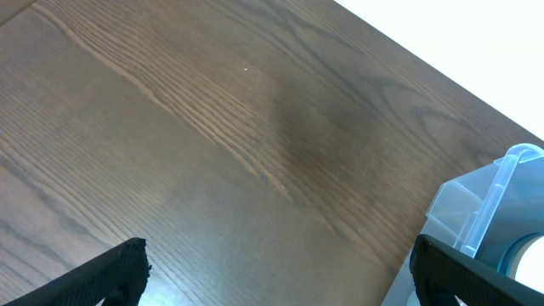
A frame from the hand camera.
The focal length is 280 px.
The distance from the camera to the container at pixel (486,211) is 291 millimetres.
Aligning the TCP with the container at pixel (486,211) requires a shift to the right.
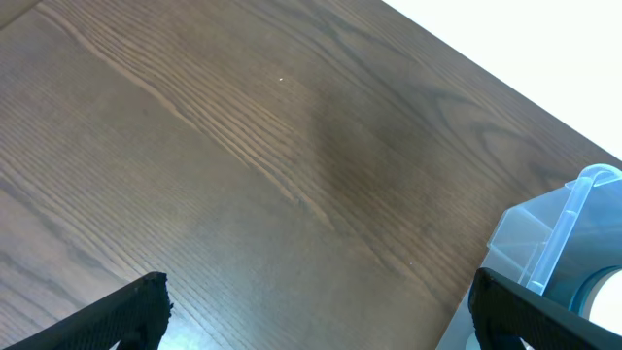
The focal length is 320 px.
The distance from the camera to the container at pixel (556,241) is 289 millimetres.
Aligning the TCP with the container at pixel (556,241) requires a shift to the right.
